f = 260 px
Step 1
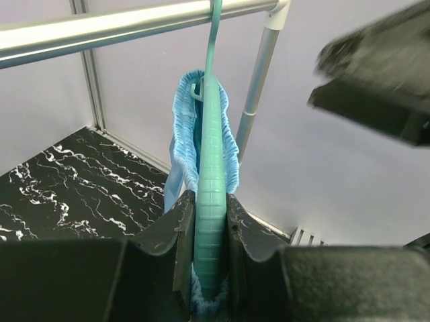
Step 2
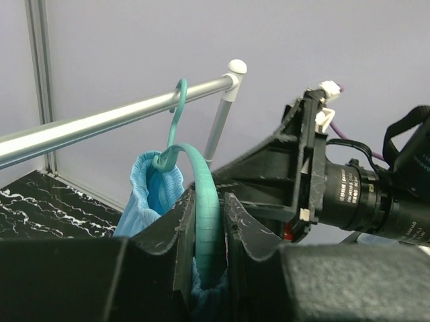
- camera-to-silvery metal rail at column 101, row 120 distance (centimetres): 21.5
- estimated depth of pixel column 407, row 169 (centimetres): 19.3
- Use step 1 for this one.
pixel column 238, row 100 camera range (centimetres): 58.9
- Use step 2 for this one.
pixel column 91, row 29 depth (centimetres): 62.9
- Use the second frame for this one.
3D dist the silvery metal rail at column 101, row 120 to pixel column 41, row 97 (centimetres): 68.7
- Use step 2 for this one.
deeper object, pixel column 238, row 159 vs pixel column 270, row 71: pixel column 270, row 71
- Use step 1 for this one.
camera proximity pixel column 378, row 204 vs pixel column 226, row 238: pixel column 226, row 238
